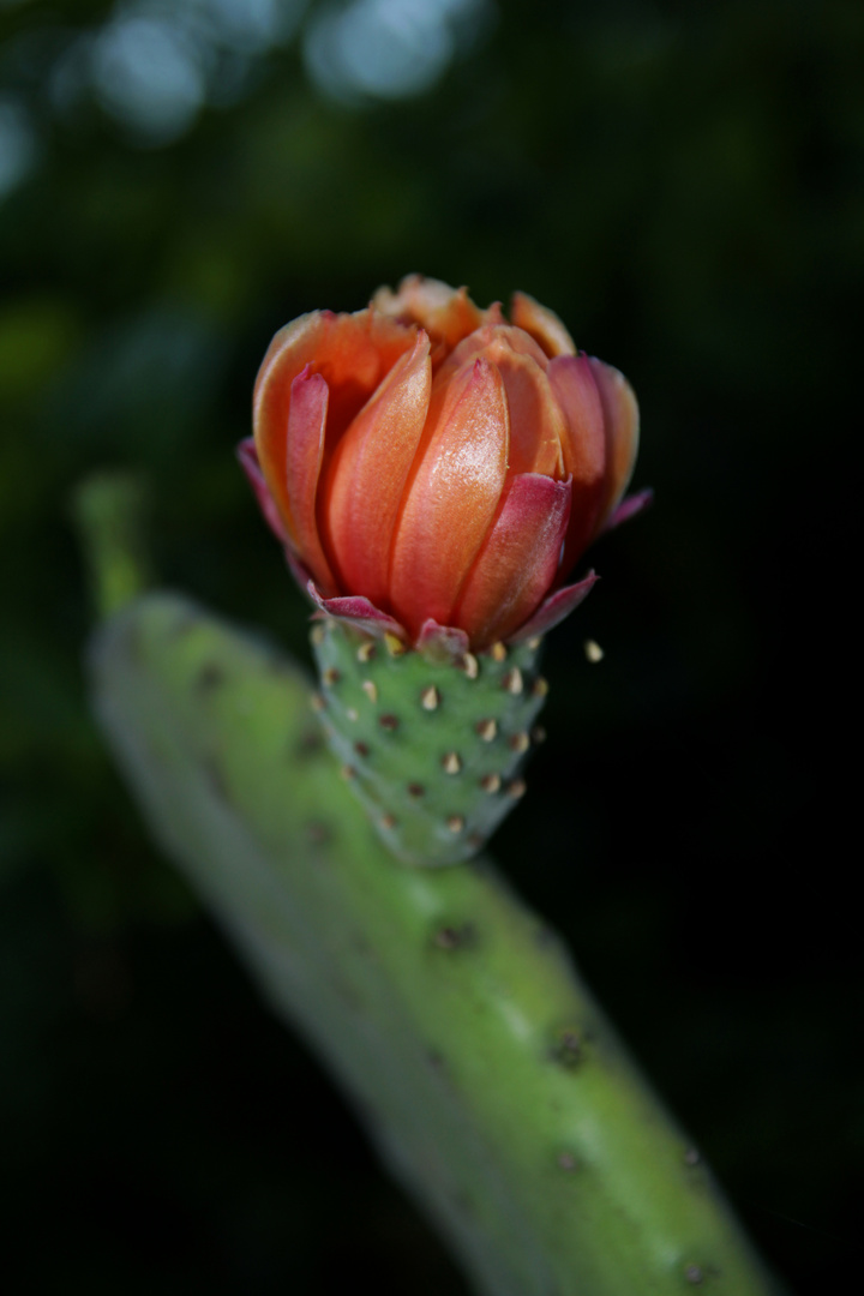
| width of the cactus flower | 2 inches. |
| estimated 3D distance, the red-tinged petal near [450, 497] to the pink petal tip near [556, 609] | 1 inch. |
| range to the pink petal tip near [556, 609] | 8 inches. |
